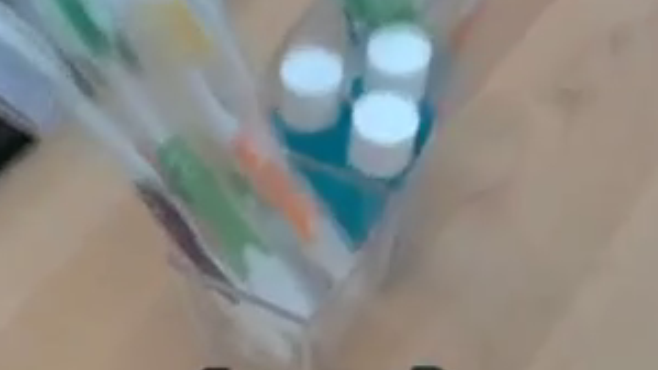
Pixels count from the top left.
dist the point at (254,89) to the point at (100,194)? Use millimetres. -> 153mm.
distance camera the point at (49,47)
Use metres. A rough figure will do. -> 0.16m.
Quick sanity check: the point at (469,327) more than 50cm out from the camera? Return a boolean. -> False
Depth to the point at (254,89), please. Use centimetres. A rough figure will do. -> 21cm.
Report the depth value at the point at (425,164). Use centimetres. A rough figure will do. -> 35cm.
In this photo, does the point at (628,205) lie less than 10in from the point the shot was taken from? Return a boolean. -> False
